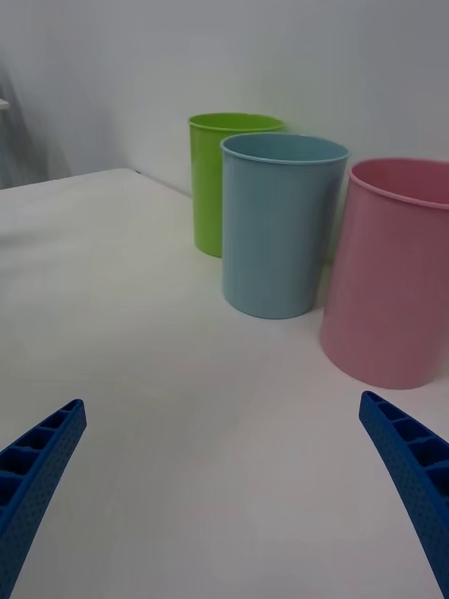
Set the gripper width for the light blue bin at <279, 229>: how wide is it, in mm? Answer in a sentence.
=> Width-wise, the light blue bin at <279, 229> comes in at 146mm.
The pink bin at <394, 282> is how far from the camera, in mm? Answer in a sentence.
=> The camera sees the pink bin at <394, 282> at a depth of 357mm.
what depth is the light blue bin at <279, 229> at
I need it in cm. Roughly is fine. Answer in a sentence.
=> The distance between the lens and the light blue bin at <279, 229> is 46cm.
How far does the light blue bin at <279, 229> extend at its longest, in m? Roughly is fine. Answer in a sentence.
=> Judging from the image, the light blue bin at <279, 229> is about 0.27m long.
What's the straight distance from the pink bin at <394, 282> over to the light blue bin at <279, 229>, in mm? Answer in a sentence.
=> The actual distance between the pink bin at <394, 282> and the light blue bin at <279, 229> is close to 155mm.
